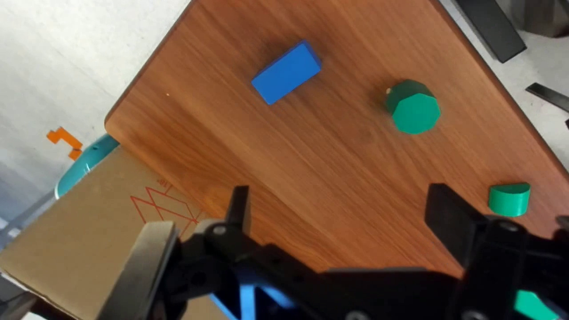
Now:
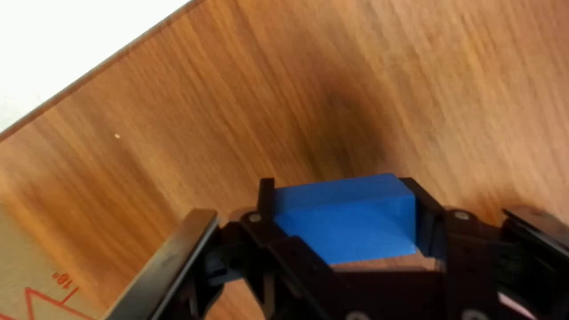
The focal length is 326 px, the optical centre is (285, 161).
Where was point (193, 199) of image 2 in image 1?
[214, 120]
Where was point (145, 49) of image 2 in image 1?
[168, 44]
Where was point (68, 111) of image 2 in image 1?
[142, 88]
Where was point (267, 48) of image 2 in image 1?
[227, 27]
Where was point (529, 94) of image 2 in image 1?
[374, 15]
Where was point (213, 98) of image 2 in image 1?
[208, 61]
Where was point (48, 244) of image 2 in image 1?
[150, 162]
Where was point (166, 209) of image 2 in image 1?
[202, 129]
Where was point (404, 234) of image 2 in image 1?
moved
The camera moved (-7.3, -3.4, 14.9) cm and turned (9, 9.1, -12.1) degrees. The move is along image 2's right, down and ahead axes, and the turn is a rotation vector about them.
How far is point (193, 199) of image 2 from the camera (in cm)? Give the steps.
In image 1: (214, 120)
Lens distortion: small
Without the rotation = (214, 120) rotated by (-9, -9.1, 12.1) degrees = (164, 150)
Parallax in y = 150 - 199 = -49 px
Pixels from centre = 150 - 161 = -11 px
Depth = (focal length * move down - pixels from centre * move ahead) / parallax = (326 * (-3.4) - (-11) * 14.9) / (-49) = (-1108.4 - (-163.9)) / (-49) = -944.5 / (-49) = 19.3 cm
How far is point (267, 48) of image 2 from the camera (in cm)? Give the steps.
In image 1: (227, 27)
Lens distortion: small
Without the rotation = (227, 27) rotated by (-9, -9.1, 12.1) degrees = (201, 66)
Parallax in x = 201 - 267 = -66 px
Pixels from centre = 201 - 285 = -84 px
Depth = (focal length * move right - pixels from centre * move ahead) / parallax = (326 * (-7.3) - (-84) * 14.9) / (-66) = (-2379.8 - (-1251.6)) / (-66) = -1128.2 / (-66) = 17.1 cm
